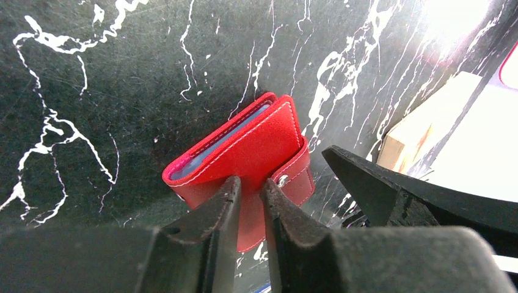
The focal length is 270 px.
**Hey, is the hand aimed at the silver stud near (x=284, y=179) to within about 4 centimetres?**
yes

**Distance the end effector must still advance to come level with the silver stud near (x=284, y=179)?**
1.1 centimetres

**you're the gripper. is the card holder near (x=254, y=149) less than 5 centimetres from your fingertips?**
yes

